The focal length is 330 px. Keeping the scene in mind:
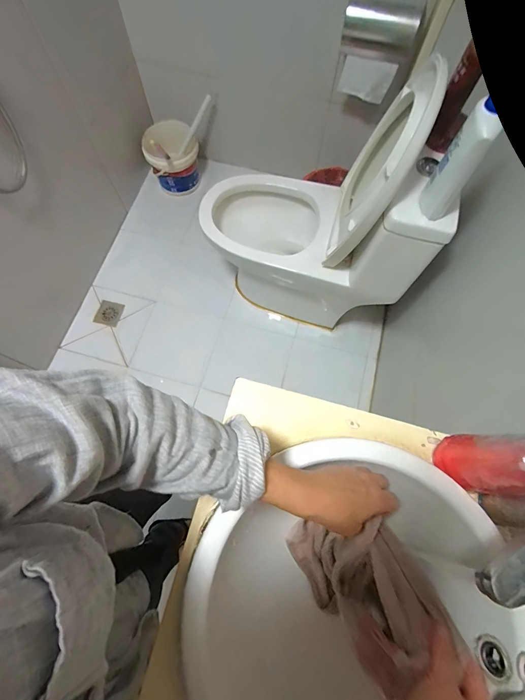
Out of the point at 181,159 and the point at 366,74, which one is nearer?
the point at 366,74

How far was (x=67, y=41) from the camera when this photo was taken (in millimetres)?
980

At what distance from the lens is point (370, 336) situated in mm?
1298

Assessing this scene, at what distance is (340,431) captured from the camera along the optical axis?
1.508ft

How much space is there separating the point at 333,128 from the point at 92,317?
1.26 metres

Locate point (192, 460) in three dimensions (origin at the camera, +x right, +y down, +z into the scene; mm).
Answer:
(-61, 95, 284)

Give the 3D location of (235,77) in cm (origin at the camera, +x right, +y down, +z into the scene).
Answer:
(-10.9, -110.8, 134.3)

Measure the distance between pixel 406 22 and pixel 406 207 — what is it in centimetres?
65.3

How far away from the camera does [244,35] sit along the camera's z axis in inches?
48.19

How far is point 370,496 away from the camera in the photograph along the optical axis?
0.35 metres

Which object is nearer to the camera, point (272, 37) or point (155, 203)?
point (272, 37)

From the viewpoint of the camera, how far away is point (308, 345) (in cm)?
139.4

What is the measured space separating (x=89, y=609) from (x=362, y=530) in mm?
285

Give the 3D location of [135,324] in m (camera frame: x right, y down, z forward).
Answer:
(-0.555, -0.112, 1.445)

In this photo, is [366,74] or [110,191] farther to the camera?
[110,191]

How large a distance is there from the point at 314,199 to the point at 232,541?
3.531 ft

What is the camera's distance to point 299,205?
1.16 meters

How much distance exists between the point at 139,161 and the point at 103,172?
16.7 cm

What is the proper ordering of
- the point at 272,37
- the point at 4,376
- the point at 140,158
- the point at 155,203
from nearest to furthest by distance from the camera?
the point at 4,376 < the point at 272,37 < the point at 140,158 < the point at 155,203

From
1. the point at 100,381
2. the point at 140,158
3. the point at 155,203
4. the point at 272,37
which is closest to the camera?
the point at 100,381

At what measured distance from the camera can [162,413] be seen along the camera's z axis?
10.77 inches

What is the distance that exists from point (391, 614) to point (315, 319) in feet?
3.44

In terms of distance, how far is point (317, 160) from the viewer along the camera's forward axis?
145.1 centimetres
